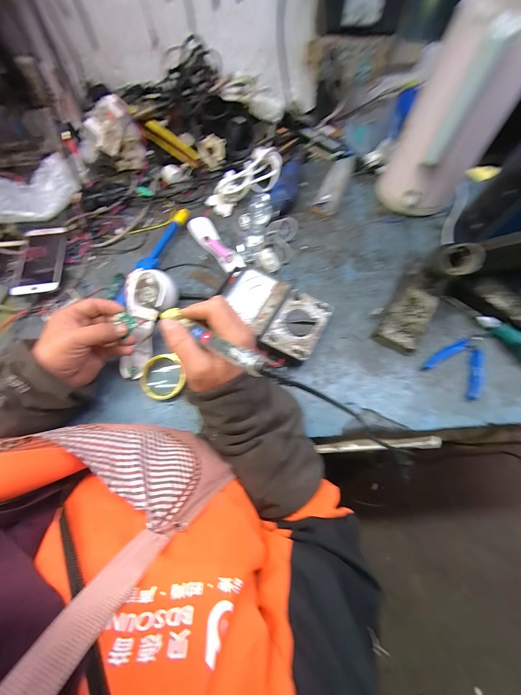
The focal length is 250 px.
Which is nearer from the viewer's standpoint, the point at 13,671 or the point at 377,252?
the point at 13,671

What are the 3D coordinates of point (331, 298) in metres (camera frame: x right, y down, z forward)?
(0.128, -0.089, 0.456)

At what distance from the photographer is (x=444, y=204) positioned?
21.55 inches

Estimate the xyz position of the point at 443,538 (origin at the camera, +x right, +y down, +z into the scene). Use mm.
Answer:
(696, 726, 955)

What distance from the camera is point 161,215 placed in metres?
0.541

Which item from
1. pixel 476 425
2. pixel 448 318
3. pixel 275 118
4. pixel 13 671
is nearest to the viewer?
pixel 13 671

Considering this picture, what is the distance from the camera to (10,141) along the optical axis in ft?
1.767

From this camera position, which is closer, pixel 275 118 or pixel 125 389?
pixel 125 389

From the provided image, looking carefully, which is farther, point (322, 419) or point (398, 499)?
point (398, 499)

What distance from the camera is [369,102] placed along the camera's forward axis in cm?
62.4

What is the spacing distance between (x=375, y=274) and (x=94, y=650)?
54.9 centimetres

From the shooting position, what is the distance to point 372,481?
103.7cm

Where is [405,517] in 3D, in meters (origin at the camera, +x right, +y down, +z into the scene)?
(0.569, 0.668, 0.985)

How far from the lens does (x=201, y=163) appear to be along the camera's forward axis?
1.896ft

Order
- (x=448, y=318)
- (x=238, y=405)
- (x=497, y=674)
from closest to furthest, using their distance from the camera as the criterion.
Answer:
(x=238, y=405) → (x=448, y=318) → (x=497, y=674)

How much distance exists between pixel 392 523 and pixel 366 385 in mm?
936

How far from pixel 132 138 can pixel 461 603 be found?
1702 millimetres

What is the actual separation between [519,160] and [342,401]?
1.491 ft

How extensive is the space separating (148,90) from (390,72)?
1.775 ft

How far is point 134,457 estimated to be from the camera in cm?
22.3

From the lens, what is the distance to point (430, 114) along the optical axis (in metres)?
0.428

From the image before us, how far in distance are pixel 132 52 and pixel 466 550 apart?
1751 mm

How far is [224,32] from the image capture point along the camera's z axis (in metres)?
0.509
